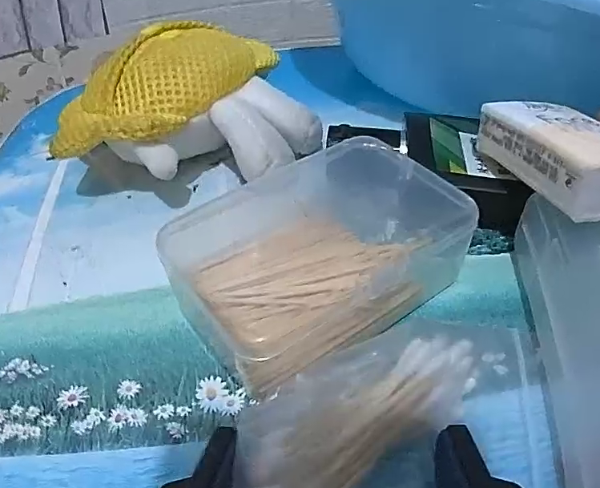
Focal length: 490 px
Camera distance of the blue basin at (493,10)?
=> The depth is 6.1 inches.
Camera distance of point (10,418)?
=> The depth is 5.3 inches.
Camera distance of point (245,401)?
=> The depth is 5.4 inches.
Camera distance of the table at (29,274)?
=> The depth is 7.2 inches.
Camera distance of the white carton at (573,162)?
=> The depth is 5.1 inches.
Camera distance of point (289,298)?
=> The depth is 5.4 inches.
